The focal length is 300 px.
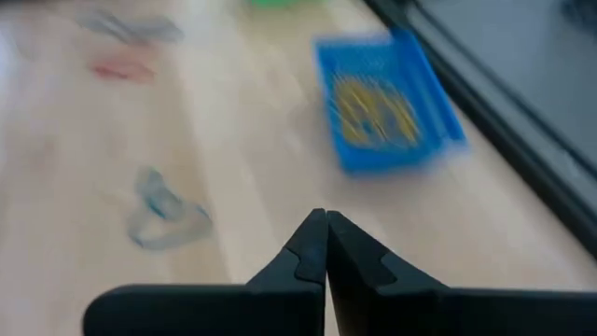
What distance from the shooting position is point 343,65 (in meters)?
0.35

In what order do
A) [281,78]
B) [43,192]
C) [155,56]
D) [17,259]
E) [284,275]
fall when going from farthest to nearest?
[155,56]
[281,78]
[43,192]
[17,259]
[284,275]

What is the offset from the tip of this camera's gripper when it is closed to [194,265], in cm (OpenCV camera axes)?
(-10.1, 6.4, 15.1)

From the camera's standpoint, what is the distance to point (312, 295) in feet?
0.11

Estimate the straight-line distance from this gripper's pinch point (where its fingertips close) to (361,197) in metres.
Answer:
0.19

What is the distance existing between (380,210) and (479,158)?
0.421 feet

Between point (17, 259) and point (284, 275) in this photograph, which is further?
point (17, 259)

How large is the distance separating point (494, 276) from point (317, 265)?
0.846ft

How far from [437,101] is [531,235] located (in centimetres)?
15.0

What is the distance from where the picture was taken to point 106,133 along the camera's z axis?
33.7 cm

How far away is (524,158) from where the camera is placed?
29.9cm

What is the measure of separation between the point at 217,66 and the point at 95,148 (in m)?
0.17

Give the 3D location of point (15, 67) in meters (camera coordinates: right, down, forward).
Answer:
(-0.374, -0.135, 0.395)

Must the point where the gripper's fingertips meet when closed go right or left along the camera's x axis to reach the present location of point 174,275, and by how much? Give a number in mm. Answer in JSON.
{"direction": "left", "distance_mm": 116}

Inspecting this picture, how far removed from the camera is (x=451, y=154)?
0.32 metres

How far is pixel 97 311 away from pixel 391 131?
32.2 cm

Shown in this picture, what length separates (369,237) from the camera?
0.08 m

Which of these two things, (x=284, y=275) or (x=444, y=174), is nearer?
(x=284, y=275)

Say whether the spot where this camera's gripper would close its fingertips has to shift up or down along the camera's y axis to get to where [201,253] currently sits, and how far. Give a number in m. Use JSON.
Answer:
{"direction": "down", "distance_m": 0.055}

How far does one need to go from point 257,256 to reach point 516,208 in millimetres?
248

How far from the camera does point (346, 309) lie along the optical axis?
8.1cm

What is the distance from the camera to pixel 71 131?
0.34 m

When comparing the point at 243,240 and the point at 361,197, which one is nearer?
the point at 243,240

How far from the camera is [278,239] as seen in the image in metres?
0.27

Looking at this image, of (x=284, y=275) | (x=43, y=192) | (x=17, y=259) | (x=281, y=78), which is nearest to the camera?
(x=284, y=275)

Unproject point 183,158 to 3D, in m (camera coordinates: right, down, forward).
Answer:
(-0.123, -0.012, 0.319)

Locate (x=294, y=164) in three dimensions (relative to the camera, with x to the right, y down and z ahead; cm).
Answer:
(-0.5, -0.5, 31.4)
